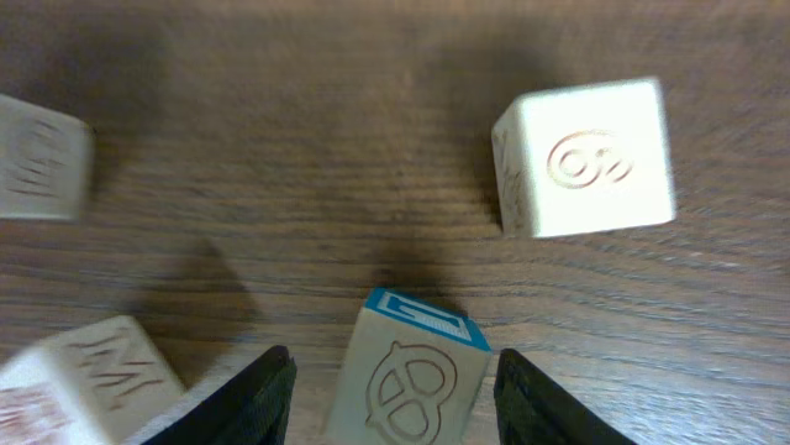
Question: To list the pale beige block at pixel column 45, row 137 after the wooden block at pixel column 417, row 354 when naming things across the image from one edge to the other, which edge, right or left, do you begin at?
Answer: right

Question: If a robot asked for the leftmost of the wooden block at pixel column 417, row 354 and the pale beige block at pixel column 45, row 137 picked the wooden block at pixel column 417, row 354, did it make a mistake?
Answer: yes

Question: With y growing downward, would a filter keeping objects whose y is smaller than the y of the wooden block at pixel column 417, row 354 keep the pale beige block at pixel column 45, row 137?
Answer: yes

